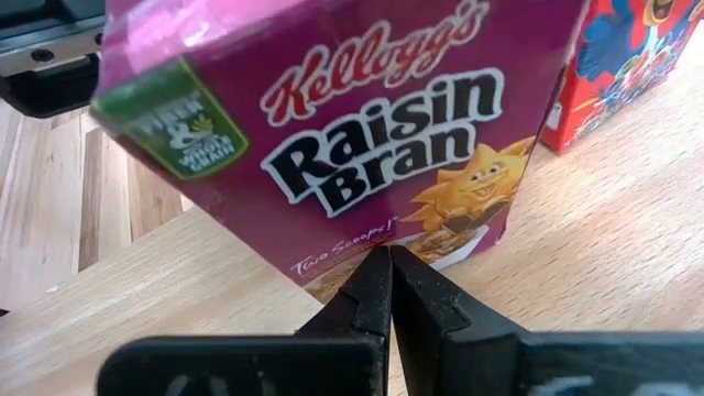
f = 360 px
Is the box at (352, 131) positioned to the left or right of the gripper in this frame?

I'd say left.

